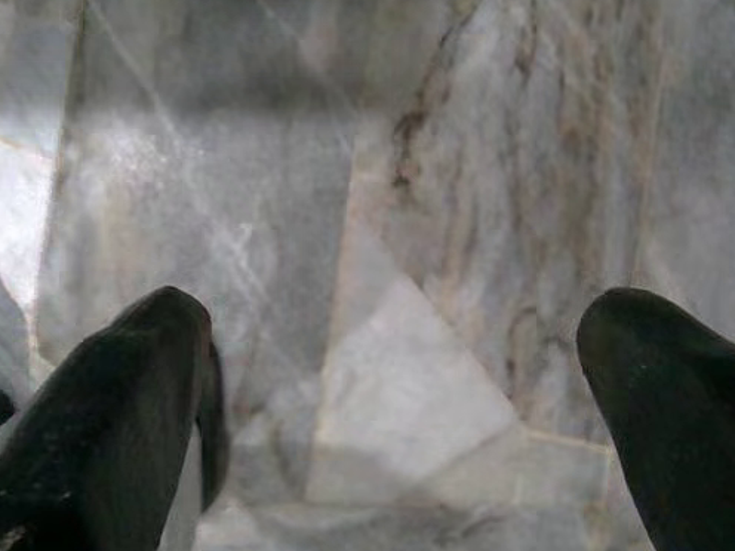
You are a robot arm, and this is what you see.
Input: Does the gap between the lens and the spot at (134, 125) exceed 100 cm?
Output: no
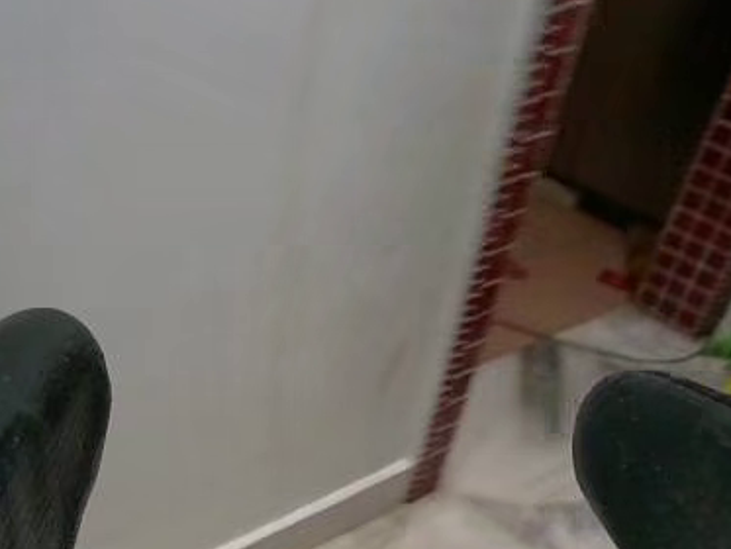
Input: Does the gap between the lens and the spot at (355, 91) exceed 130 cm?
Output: no
